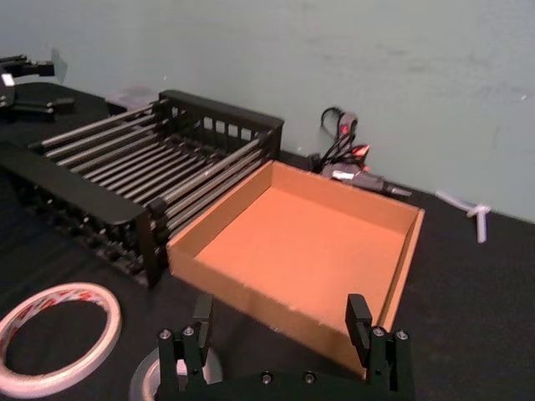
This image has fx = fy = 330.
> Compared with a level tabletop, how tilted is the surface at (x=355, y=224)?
About 2°
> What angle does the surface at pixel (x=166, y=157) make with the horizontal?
About 1°
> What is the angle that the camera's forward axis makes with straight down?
About 56°
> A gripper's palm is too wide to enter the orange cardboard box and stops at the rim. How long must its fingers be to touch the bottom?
About 38 mm
